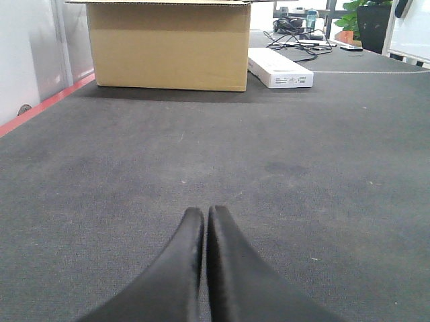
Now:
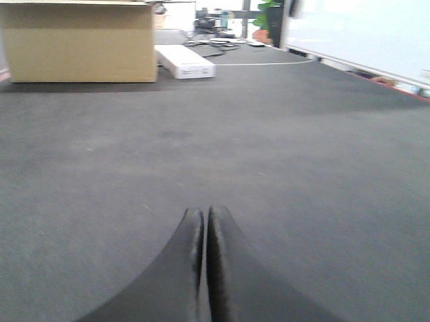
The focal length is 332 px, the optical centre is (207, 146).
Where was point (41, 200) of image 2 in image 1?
[131, 263]
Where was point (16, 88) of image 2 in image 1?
[101, 92]
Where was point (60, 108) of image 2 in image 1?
[146, 120]
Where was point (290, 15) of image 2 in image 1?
[399, 15]
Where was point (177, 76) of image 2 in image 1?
[269, 85]
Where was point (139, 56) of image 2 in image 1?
[231, 61]
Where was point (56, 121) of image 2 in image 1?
[143, 137]
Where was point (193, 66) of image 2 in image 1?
[288, 73]
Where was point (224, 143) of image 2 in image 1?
[357, 189]
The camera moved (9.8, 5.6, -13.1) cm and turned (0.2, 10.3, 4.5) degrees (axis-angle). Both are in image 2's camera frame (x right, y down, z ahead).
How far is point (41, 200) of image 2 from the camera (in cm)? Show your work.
Match in image 1: (131, 263)
Lens distortion: small
With the camera's turn undone = (131, 263) rotated by (-0.2, -10.3, -4.5) degrees = (75, 279)
Shift in y = 279 - 200 = 79 px
Pixels from centre = 279 - 146 = 133 px
Depth = (focal length * move down - pixels from centre * move ahead) / shift = (332 * 5.6 - 133 * (-13.1)) / 79 = (1859.2 - (-1742.3)) / 79 = 3601.5 / 79 = 45.6 cm
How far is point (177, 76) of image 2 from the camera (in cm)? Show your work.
Match in image 1: (269, 85)
Lens distortion: small
With the camera's turn undone = (269, 85) rotated by (-0.2, -10.3, -4.5) degrees = (204, 85)
Shift in x = 204 - 177 = 27 px
Pixels from centre = 204 - 207 = -3 px
Depth = (focal length * move right - pixels from centre * move ahead) / shift = (332 * 9.8 - (-3) * (-13.1)) / 27 = (3253.6 - 39.3) / 27 = 3214.3 / 27 = 119.0 cm
